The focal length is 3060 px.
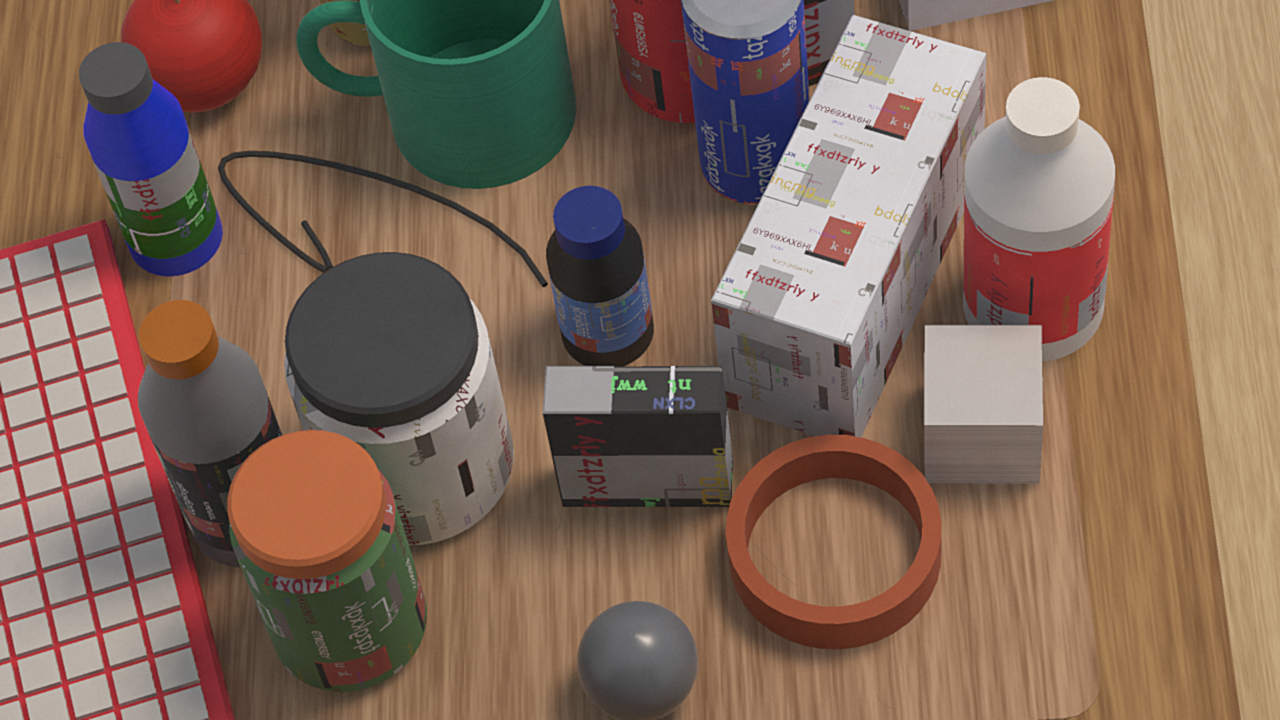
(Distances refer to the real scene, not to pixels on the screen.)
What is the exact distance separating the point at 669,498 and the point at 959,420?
134mm

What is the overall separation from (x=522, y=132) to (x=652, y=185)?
6.8cm

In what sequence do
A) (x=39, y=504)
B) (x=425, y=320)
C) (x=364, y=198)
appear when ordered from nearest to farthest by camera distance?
(x=425, y=320)
(x=39, y=504)
(x=364, y=198)

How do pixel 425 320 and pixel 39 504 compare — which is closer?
pixel 425 320

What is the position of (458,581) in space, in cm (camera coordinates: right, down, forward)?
(-7.9, 9.7, 133.5)

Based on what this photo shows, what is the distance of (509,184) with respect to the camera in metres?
1.45

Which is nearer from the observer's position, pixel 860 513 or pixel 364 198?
pixel 860 513

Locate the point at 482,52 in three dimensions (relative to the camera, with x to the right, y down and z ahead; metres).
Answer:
(-0.076, -0.149, 1.484)

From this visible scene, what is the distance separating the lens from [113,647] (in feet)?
4.31

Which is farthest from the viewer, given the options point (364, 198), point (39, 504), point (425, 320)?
point (364, 198)

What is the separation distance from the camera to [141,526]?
1.34 m

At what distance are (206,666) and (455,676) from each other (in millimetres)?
107

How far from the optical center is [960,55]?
1.35 meters

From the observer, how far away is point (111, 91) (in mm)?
1329

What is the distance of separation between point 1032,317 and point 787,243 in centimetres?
11.7

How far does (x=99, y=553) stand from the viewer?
134.2 centimetres

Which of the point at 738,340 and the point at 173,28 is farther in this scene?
the point at 173,28

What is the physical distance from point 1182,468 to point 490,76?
1.159 ft

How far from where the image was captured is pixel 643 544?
4.388ft

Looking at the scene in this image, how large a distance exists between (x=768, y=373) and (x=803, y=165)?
0.301 feet

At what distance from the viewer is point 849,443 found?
1328 millimetres

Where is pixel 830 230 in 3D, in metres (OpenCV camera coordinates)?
(0.082, -0.055, 1.309)

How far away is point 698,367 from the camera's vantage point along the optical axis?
128.6cm
